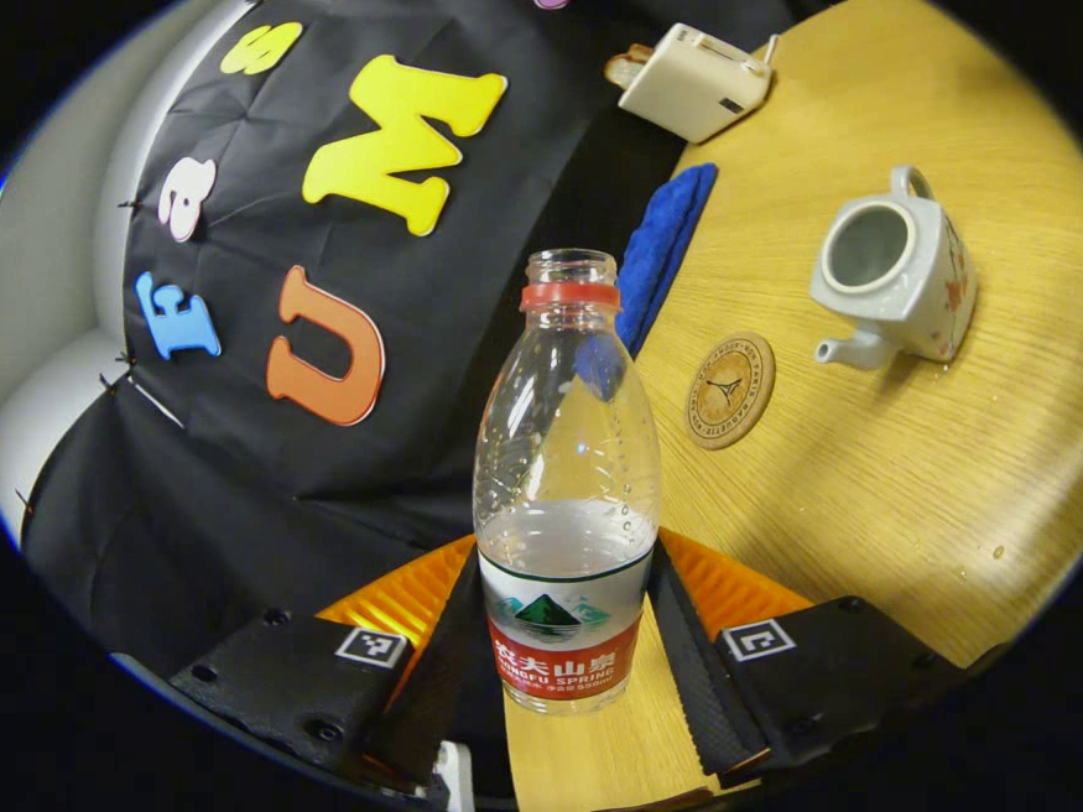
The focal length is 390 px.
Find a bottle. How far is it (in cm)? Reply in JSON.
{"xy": [567, 438], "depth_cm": 9.5}
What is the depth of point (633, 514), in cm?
9.7
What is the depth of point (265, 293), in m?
0.581
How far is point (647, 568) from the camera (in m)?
0.103
